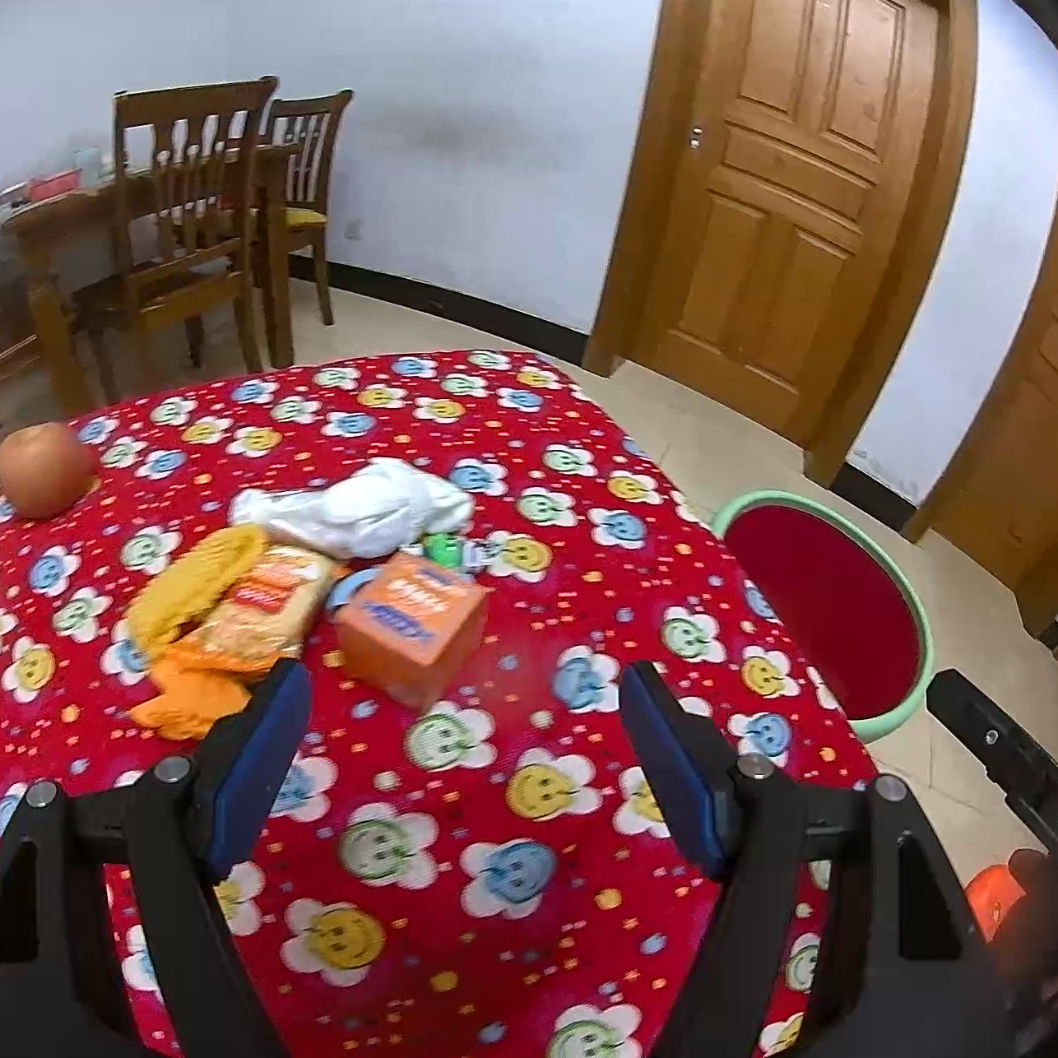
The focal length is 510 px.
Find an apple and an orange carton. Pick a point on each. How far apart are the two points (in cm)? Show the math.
Apple: at (44, 481), depth ~ 24.8 cm
Orange carton: at (412, 626), depth ~ 19.5 cm
Difference across the image ~ 27.1 cm
Depth difference = 24.8 - 19.5 = 5.3 cm
Straight-line distance = sqrt(difference across the image**2 + depth difference**2) = sqrt(27.1**2 + 5.3**2) = 27.6 cm
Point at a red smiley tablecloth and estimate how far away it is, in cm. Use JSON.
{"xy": [476, 778], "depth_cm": 19.3}
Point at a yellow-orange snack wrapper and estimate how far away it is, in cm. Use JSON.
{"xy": [229, 605], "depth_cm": 19.3}
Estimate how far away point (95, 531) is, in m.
0.26
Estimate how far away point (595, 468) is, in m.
0.36
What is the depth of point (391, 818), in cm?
17.6
